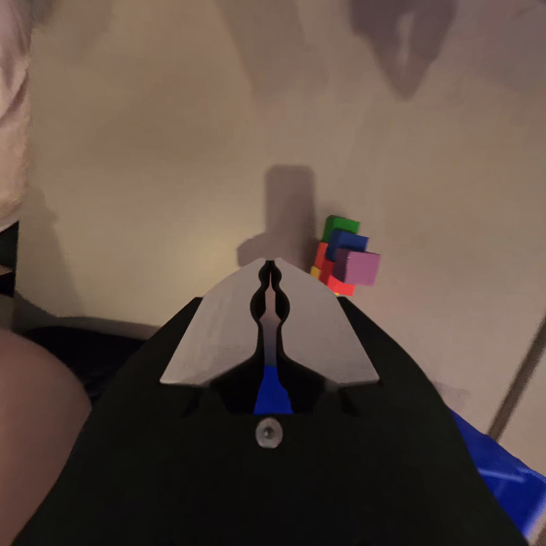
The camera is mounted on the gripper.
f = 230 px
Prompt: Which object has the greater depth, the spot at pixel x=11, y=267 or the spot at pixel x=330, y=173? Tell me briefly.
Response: the spot at pixel x=11, y=267

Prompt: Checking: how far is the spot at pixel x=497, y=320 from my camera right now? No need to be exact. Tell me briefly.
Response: Approximately 28 centimeters.

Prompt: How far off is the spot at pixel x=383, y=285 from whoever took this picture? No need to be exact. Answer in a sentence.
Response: Its depth is about 25 centimeters.

